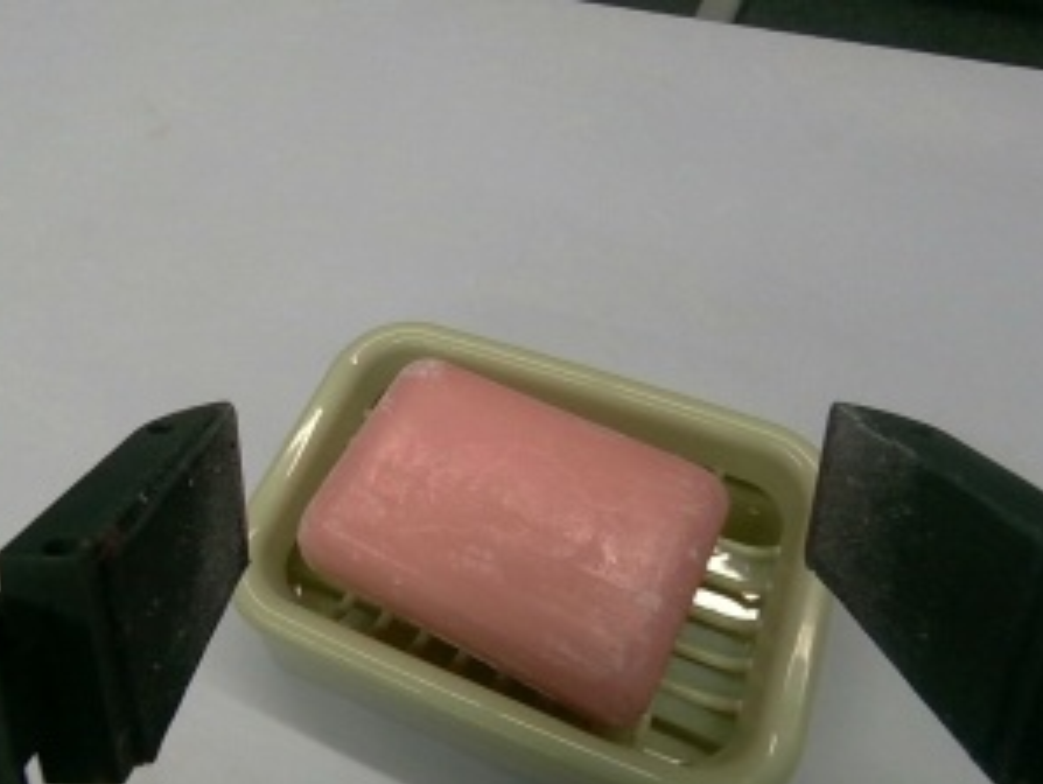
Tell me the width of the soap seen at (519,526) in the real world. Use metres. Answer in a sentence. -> The soap seen at (519,526) is approximately 0.052 m in width.
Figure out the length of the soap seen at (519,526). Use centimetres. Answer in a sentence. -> Measured along its longest side, the soap seen at (519,526) is about 7.4 cm.
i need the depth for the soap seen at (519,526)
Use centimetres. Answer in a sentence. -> The z-distance from the camera to the soap seen at (519,526) is 14.9 cm.
